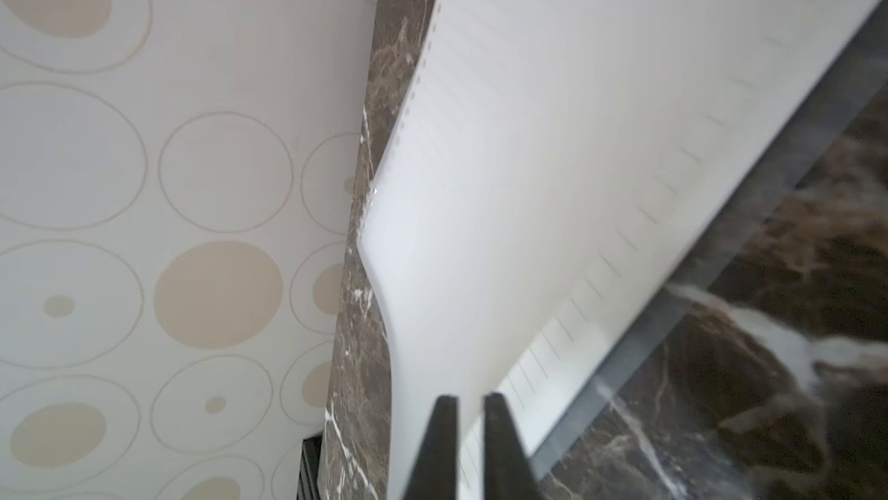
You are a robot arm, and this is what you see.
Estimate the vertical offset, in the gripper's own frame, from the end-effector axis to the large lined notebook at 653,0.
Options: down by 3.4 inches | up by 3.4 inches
up by 3.4 inches
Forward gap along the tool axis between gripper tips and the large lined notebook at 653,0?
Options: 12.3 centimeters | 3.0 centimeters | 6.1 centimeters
6.1 centimeters
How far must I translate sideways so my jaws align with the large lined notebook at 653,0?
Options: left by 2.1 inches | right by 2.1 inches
right by 2.1 inches
